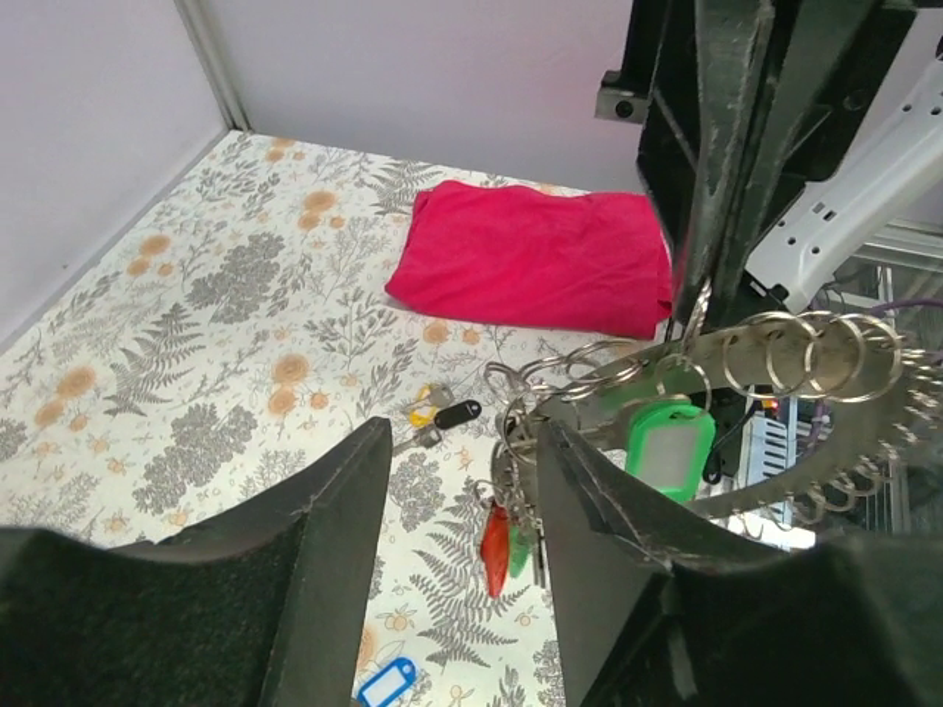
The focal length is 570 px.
Q: Give me the fingertip distance to the green key tag @ (x=671, y=447). Give it in metres. Return JSON.
A: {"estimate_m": 0.054}
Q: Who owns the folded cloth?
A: The photo can't show who owns the cloth.
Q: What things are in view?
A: Folded cloth, coloured tags, metal rings, patterned table covering, black gripper
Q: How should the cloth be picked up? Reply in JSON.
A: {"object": "cloth", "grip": "pinch a raised fold or edge", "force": "gentle", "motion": "lift slowly"}
